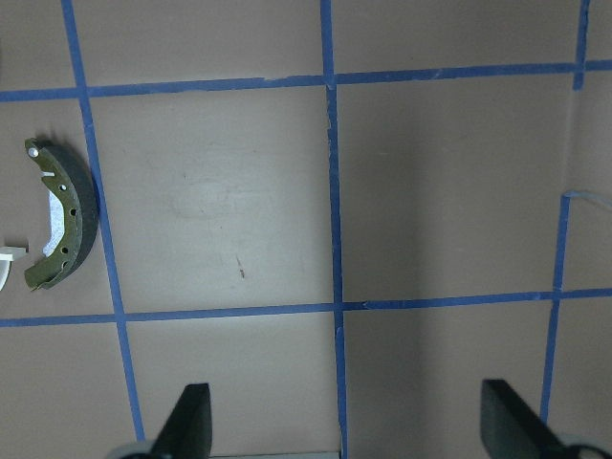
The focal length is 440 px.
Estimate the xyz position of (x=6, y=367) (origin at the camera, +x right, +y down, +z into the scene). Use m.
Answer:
(-0.345, 0.156, 0.503)

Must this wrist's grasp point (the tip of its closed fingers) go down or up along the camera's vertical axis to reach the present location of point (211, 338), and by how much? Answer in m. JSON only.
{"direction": "down", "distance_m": 0.062}

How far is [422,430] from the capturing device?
0.532 m

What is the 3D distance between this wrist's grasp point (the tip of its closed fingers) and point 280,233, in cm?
31.4

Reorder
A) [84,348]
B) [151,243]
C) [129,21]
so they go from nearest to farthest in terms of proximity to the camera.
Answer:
[129,21], [151,243], [84,348]

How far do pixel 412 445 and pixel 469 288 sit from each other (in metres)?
0.210

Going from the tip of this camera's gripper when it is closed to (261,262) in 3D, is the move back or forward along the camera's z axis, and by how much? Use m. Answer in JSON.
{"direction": "forward", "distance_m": 0.314}

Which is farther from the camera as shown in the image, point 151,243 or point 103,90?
point 151,243

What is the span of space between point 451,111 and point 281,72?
17.1 cm

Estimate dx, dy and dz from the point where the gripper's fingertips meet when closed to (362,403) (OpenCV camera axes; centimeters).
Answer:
(5.1, 14.4, 36.0)

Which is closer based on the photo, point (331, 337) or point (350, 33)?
point (350, 33)

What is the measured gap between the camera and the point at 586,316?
49.6cm

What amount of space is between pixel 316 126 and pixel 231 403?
329 millimetres

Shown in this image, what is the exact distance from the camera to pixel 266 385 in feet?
1.684

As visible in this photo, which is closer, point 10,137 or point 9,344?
point 10,137

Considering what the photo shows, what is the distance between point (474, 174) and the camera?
453 millimetres

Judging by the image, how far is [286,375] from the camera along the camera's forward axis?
1.672 ft

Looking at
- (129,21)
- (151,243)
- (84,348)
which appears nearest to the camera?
(129,21)

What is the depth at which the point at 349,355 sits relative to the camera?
19.85 inches

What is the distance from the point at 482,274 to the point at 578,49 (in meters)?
0.240

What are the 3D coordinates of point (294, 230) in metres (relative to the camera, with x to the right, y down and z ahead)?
(-0.015, 0.000, 0.466)

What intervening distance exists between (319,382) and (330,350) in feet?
0.142

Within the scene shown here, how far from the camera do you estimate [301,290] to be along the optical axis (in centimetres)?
48.3

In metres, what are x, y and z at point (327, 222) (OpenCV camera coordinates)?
(0.020, -0.009, 0.464)

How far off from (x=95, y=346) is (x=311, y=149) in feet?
1.069

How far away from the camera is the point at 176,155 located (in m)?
0.444

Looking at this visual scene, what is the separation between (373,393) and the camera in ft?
1.698
